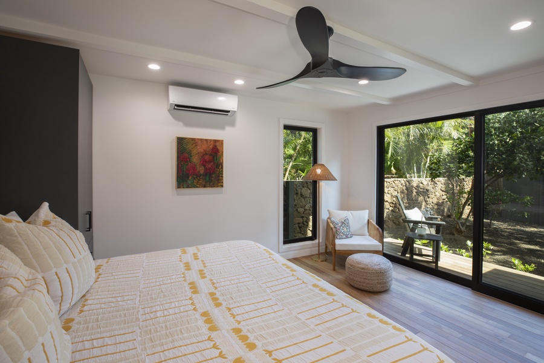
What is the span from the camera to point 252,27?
2057 mm

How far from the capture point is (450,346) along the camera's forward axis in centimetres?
220

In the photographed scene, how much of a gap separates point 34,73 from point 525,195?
478cm

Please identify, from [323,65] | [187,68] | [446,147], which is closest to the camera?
[323,65]

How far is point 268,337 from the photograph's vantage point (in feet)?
3.76

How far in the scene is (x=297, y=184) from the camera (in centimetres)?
456

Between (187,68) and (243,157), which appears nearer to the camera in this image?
(187,68)

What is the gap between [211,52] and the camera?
253 centimetres

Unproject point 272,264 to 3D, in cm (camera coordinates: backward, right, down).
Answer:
(-203, 0, 63)

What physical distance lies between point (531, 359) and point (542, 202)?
1.62 meters

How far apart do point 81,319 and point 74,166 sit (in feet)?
4.39

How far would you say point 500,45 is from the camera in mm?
2303

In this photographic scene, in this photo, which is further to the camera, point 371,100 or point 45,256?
point 371,100

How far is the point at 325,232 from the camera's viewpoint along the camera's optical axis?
186 inches

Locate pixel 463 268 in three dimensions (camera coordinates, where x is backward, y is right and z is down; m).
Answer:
(-3.51, 2.54, 1.15)

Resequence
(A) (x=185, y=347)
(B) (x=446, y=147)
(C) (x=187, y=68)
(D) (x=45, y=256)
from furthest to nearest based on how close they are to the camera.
(B) (x=446, y=147) → (C) (x=187, y=68) → (D) (x=45, y=256) → (A) (x=185, y=347)

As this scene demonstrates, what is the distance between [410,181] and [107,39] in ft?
13.8

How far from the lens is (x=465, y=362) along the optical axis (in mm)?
2020

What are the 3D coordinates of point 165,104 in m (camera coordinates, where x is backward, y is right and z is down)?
(-3.32, -1.34, -0.96)

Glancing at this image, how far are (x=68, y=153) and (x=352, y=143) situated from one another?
4215 mm

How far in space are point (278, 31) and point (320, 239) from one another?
3.49m

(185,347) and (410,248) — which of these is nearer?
(185,347)

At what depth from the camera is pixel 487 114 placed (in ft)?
10.5
